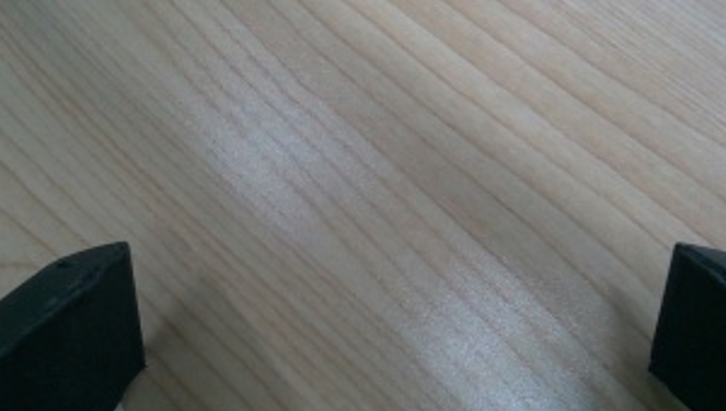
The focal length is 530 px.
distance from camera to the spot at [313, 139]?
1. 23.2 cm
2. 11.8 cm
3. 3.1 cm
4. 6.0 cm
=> 2
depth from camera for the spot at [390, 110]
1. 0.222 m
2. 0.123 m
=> 2
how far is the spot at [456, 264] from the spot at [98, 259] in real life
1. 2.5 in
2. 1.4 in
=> 1
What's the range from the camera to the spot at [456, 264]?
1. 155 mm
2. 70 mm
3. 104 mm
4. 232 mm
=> 3
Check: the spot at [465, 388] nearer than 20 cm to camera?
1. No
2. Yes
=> 2
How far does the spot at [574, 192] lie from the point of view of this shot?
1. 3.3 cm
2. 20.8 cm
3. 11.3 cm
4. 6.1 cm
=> 3
